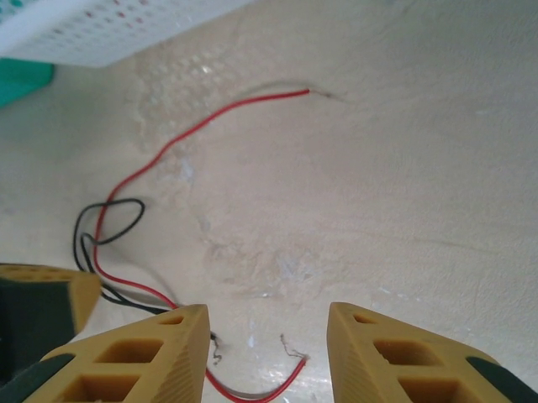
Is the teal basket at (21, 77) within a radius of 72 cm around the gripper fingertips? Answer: Yes
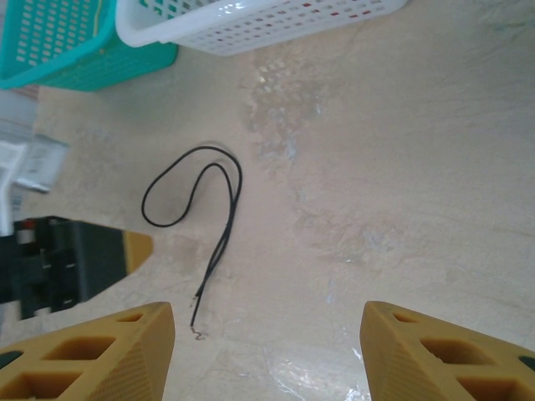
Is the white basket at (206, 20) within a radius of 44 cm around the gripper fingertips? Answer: Yes
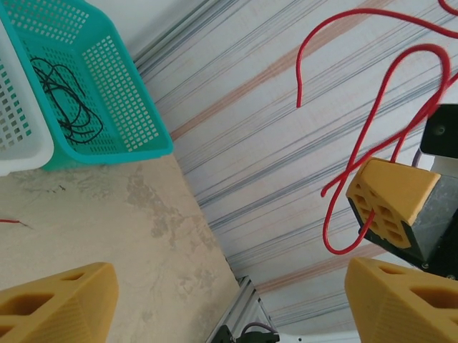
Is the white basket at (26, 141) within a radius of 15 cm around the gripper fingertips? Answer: No
